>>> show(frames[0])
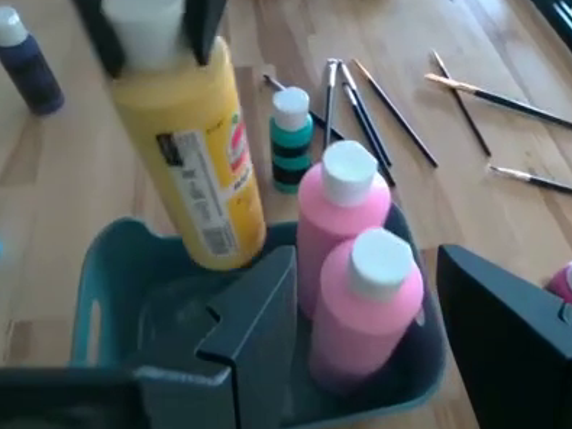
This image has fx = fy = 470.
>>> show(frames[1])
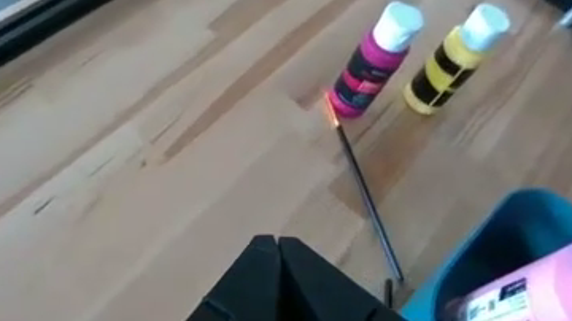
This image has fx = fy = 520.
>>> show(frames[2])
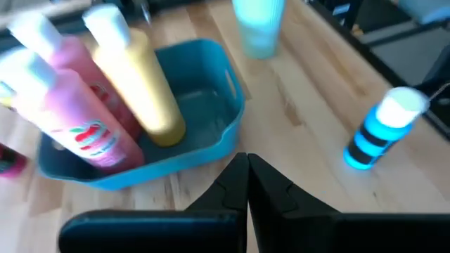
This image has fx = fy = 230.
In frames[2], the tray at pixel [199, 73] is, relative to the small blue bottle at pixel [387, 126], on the left.
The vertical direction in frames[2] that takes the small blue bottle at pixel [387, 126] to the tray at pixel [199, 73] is up.
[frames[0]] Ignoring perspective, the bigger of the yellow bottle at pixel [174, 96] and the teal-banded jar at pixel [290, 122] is the yellow bottle.
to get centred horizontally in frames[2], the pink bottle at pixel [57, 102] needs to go right.
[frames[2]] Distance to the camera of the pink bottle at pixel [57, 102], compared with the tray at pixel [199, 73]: closer.
